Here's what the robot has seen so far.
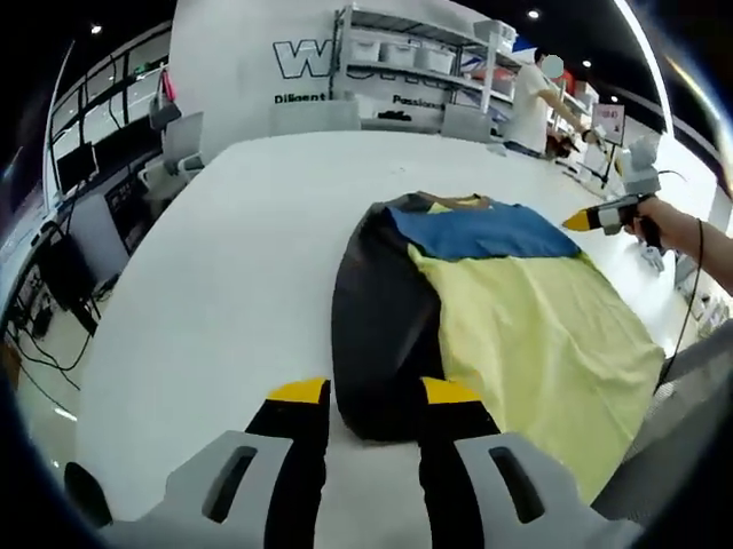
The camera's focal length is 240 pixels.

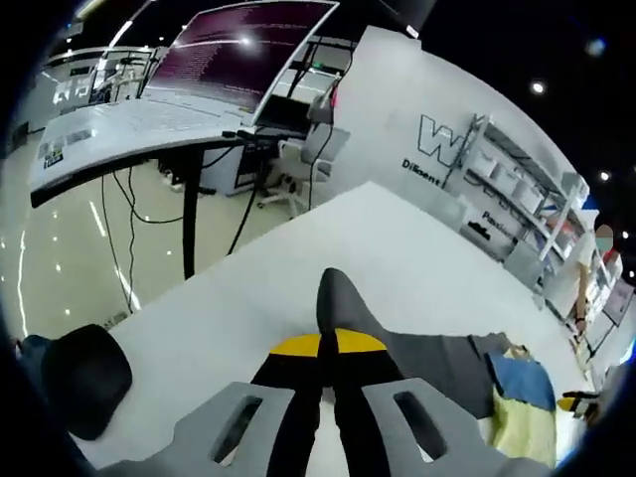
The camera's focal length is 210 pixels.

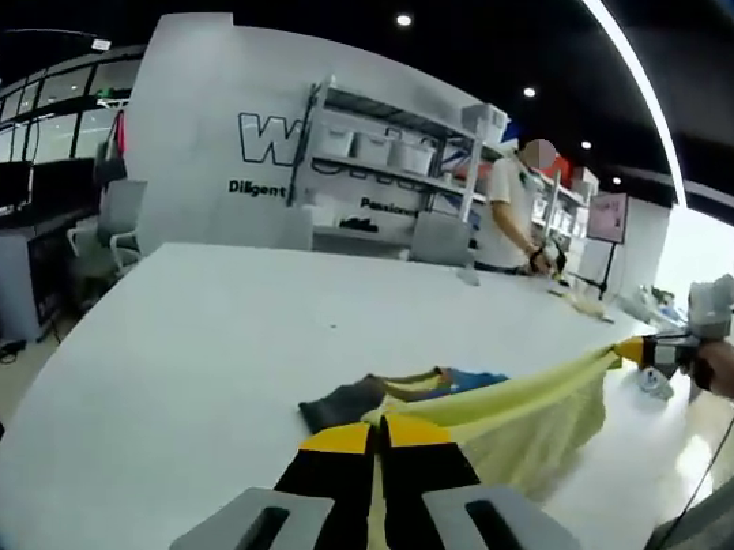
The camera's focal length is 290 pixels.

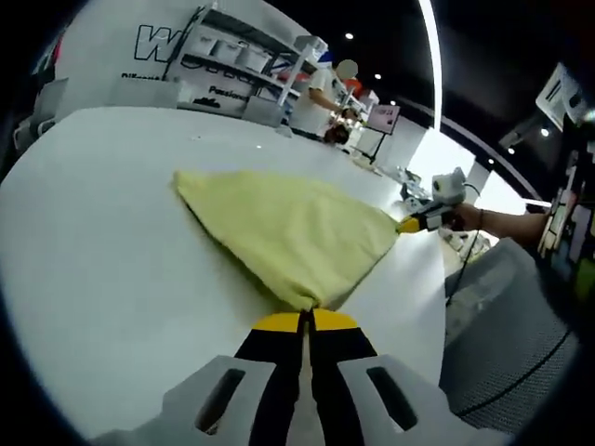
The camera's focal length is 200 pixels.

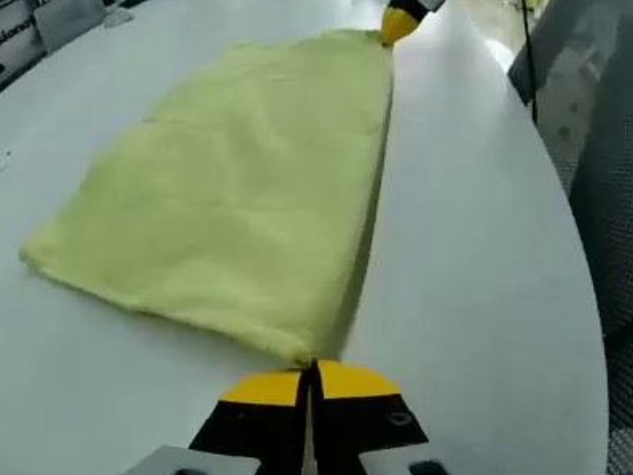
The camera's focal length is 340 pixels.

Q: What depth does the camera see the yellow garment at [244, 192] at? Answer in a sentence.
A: Its depth is about 197 mm.
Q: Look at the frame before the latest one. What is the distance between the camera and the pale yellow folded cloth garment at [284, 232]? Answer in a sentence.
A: The pale yellow folded cloth garment at [284, 232] sits about 195 mm away.
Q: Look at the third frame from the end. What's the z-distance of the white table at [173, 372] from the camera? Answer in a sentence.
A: It's 294 mm away.
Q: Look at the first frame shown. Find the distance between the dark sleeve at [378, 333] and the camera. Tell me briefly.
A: Looks like 147 mm.
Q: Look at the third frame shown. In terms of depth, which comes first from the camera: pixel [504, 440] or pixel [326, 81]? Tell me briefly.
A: pixel [504, 440]
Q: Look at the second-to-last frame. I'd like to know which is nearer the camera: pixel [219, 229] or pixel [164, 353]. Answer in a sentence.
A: The nearer one is pixel [164, 353].
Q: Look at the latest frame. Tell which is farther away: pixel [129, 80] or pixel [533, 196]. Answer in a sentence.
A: Pixel [129, 80] lies farther out.
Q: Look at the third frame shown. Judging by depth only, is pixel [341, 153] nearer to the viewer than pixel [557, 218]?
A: yes
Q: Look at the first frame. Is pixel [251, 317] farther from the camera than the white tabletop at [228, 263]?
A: no
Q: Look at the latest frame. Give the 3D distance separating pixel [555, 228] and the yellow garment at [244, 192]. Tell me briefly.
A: roughly 192 mm
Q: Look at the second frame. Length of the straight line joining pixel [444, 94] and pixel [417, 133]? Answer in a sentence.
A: My estimate is 694 mm.
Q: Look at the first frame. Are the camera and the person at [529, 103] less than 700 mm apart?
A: no
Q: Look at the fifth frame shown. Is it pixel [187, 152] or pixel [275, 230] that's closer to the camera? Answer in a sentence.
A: It's pixel [275, 230].
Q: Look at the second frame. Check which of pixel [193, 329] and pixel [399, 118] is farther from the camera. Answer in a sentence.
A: Pixel [399, 118], it's more distant.
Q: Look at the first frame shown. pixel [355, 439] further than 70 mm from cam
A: yes
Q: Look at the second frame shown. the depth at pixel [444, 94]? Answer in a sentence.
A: Its depth is about 1837 mm.
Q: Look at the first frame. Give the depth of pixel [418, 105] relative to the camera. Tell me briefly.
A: Approximately 2332 mm.
